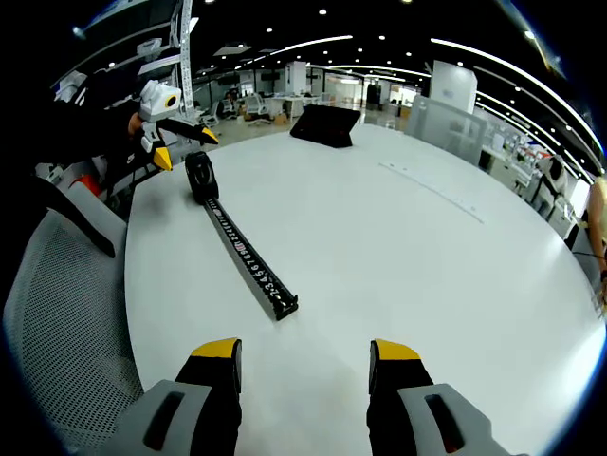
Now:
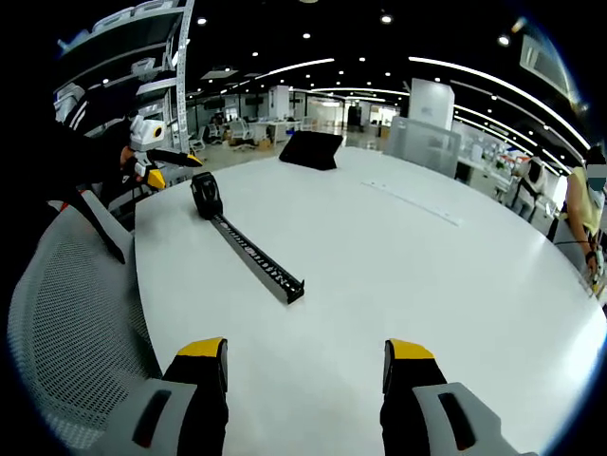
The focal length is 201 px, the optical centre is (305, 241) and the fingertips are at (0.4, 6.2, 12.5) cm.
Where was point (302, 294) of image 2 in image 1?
[295, 308]
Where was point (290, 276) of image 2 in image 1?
[283, 287]
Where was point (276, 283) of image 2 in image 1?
[264, 294]
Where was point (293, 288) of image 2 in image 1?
[284, 302]
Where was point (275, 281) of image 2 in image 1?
[264, 291]
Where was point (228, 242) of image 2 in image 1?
[218, 233]
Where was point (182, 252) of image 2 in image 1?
[170, 243]
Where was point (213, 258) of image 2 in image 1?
[201, 253]
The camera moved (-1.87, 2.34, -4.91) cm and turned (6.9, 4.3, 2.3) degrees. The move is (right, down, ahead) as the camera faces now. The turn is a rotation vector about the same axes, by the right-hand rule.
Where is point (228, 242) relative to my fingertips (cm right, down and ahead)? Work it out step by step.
In image 1: (218, 233)
Lens distortion: small
Corrected for the turn = (218, 233) rotated by (-6.9, -4.3, -2.3) degrees = (199, 261)
Shift in x = 199 - 228 = -29 px
Pixels from centre = 199 - 305 = -106 px
Depth = (focal length * move right - pixels from centre * move ahead) / shift = (201 * (-1.87) - (-106) * (-4.91)) / (-29) = (-375.87 - 520.46) / (-29) = -896.33 / (-29) = 30.9 cm
Right of the camera ≈ -12.6 cm
Down from the camera ≈ 0.2 cm
Offset = (right, down, depth) - fingertips = (-12.6, 0.2, 30.9) - (0.4, 6.2, 12.5) = (-13.0, -6.0, 18.4) cm
Between the fingers? no
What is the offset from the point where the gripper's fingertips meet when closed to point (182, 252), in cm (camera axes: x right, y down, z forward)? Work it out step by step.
In image 1: (170, 243)
Lens distortion: too large to triangulate
Depth ≈ 28.7 cm
Right of the camera ≈ -20.3 cm
Down from the camera ≈ 1.7 cm
Offset = (right, down, depth) - fingertips = (-20.3, 1.7, 28.7) - (0.4, 6.2, 12.5) = (-20.7, -4.5, 16.2) cm
Between the fingers? no
